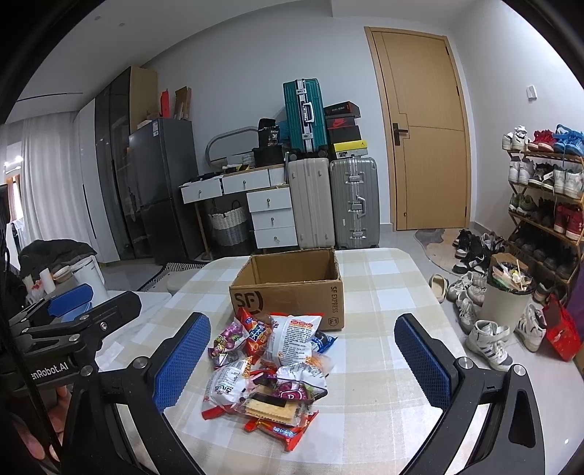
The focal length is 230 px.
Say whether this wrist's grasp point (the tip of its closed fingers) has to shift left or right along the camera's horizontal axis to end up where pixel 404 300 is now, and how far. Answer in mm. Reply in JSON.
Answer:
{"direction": "right", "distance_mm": 227}

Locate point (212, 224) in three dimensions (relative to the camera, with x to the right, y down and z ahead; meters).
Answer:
(-0.907, -0.294, 2.122)

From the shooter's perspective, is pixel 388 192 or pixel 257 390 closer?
pixel 257 390

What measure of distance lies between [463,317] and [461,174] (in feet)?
7.251

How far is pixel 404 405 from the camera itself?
235mm

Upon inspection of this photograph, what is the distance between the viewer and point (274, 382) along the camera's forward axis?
0.902ft

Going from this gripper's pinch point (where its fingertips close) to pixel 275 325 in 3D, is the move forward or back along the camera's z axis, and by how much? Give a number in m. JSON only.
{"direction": "forward", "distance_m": 0.185}

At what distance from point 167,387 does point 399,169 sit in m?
2.724

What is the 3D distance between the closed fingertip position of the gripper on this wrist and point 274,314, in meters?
0.280

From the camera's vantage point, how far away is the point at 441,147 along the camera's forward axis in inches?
82.83

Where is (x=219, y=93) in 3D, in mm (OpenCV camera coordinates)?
(-1010, -1949, 2074)

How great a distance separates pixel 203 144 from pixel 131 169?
3.183ft

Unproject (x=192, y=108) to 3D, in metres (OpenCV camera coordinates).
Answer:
(-1.404, -1.853, 2.159)

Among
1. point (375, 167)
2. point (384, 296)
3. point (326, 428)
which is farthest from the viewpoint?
point (375, 167)

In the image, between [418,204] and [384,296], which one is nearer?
[384,296]

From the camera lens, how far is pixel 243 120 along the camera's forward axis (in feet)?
7.258

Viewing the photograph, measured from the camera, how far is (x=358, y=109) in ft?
6.003

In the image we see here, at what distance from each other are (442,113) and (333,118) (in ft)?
4.989

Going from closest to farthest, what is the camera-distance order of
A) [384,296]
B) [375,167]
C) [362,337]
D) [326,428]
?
[326,428]
[362,337]
[384,296]
[375,167]

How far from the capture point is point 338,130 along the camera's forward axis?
69.53 inches

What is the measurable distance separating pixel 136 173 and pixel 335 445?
2920 millimetres

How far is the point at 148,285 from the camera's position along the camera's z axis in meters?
1.937

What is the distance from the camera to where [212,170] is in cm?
246.8

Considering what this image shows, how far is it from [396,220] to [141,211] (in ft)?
10.208

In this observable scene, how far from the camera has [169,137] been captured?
191.5 cm

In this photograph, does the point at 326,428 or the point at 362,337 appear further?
the point at 362,337

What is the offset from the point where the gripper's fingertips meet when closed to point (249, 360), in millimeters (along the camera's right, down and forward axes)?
(-78, 118, 166)
